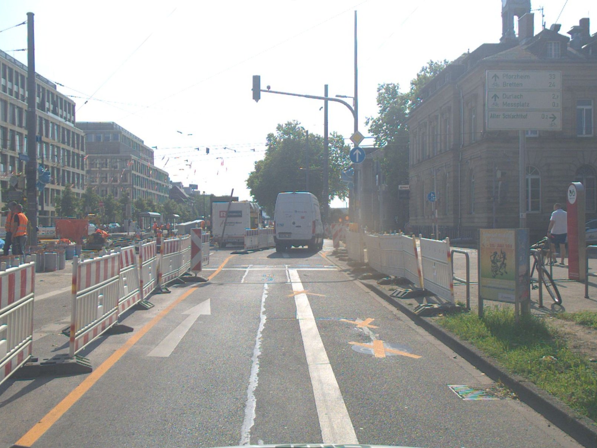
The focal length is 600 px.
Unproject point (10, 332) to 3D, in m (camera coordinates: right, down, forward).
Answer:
(-1.84, 0.66, 3.83)

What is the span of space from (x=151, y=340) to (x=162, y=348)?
1.55 ft

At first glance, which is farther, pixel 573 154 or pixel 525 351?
pixel 573 154

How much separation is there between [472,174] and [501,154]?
4223 mm

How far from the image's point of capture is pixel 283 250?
2797cm

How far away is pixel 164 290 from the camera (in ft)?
40.9

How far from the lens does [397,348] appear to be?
7.11 metres

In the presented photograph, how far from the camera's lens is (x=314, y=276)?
16.0 metres

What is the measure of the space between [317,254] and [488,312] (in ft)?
56.2

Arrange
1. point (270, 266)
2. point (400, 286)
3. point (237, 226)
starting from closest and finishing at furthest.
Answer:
point (400, 286), point (270, 266), point (237, 226)

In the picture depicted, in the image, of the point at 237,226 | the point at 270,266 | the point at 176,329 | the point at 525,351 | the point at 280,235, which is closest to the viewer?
the point at 525,351

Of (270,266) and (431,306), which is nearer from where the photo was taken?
(431,306)

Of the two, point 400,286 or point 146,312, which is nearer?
point 146,312

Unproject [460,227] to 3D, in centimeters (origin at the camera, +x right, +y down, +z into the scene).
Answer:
(968, 21, 3605)

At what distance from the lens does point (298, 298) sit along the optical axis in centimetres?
1148

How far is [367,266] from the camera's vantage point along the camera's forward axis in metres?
17.9

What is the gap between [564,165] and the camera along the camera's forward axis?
36320 millimetres

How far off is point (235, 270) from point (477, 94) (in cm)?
2600

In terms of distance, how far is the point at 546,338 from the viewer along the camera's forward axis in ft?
21.6

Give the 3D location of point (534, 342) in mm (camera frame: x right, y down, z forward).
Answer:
(2514, 1207, 6458)

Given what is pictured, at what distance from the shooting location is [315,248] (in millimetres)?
27848

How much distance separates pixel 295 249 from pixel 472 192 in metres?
16.5

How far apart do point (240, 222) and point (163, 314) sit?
23.8m
